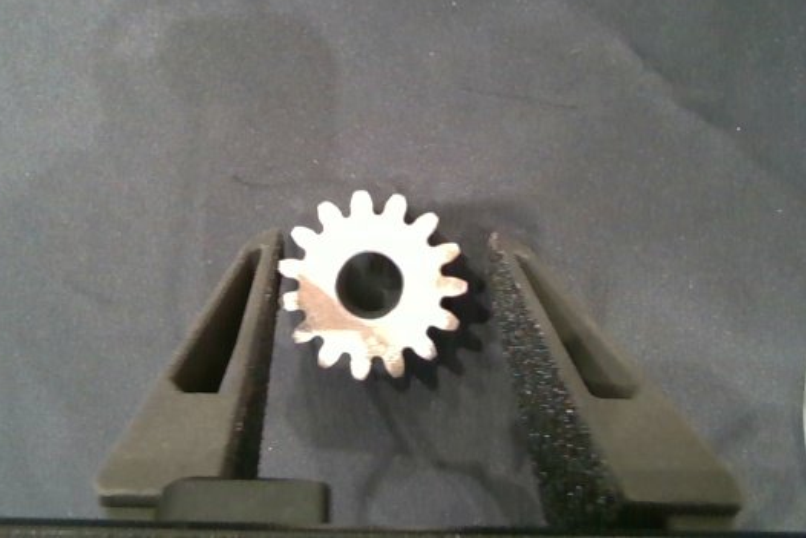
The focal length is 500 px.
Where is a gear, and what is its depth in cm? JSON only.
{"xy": [376, 285], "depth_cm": 13.2}
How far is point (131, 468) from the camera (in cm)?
6.5
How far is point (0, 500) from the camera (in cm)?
14.5
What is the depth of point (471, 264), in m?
0.133
